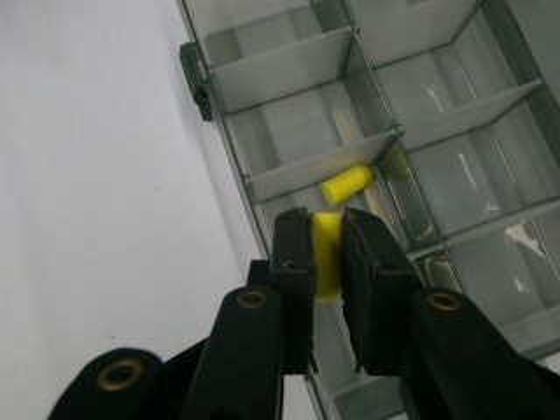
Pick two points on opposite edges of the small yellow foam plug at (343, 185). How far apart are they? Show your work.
Real span ≈ 2.5 cm
Opposite edges: (324, 195), (371, 172)
Span in the image = sqrt((371 - 324)^2 + (195 - 172)^2) = 52 px
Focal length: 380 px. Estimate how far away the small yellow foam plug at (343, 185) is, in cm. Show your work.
Distance from the camera = focal length * real span / span in the image = 380 * 2.5 / 52 = 18.3 cm
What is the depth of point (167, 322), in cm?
17.9
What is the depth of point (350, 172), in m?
0.18
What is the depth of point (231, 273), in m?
0.18
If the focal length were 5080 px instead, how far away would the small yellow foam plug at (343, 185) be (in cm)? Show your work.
Distance from the camera = focal length * real span / span in the image = 5080 * 2.5 / 52 = 244.2 cm
